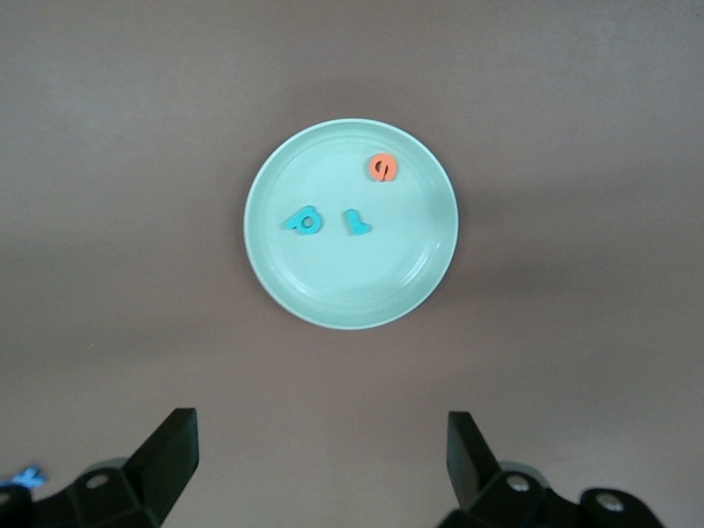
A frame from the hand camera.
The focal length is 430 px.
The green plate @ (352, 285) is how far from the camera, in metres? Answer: About 0.432 m.
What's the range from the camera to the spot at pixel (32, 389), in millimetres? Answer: That's 448 mm.
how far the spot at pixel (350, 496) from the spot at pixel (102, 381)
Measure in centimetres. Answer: roughly 31.2 cm
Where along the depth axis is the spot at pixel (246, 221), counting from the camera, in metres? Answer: I'd estimate 0.385 m.
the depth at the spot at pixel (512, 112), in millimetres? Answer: 398 mm, roughly.
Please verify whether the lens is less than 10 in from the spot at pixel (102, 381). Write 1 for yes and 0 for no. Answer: 0
